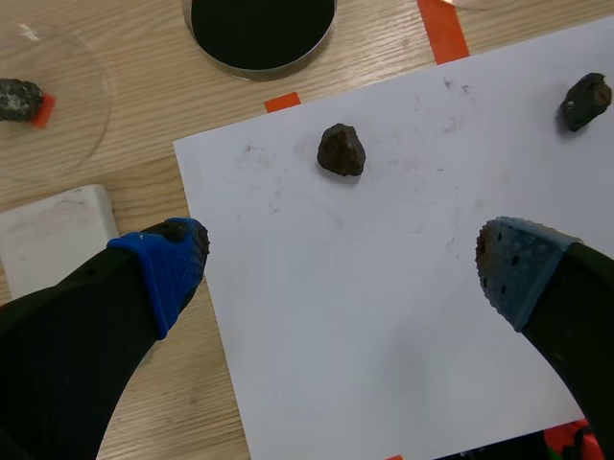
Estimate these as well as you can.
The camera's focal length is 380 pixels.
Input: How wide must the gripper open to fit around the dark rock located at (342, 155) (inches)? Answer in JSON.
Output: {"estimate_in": 1.0}
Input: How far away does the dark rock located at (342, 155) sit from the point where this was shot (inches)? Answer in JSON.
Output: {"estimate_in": 7.8}
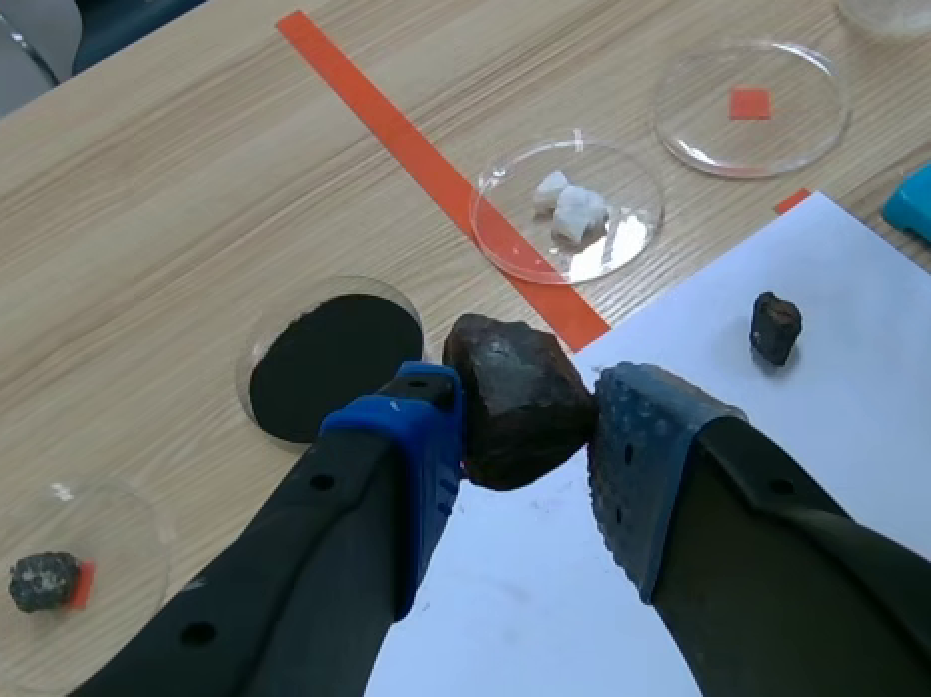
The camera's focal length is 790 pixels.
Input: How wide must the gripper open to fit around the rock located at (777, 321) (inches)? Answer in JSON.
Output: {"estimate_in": 0.7}
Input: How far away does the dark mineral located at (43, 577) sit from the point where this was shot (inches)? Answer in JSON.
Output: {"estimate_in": 12.5}
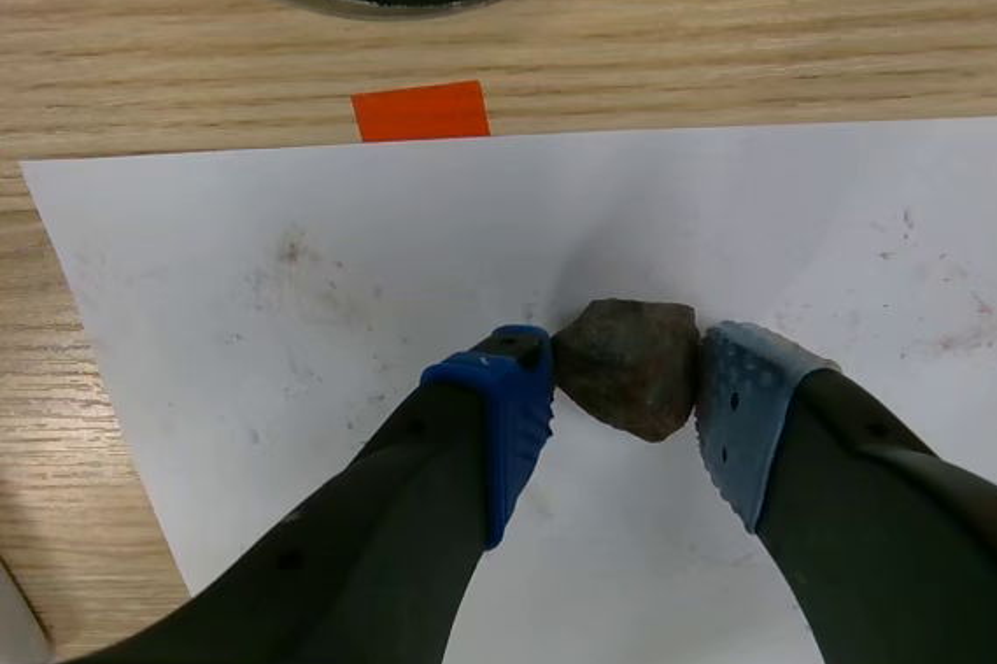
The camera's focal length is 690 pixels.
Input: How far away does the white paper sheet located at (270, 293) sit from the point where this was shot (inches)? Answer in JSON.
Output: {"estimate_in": 4.7}
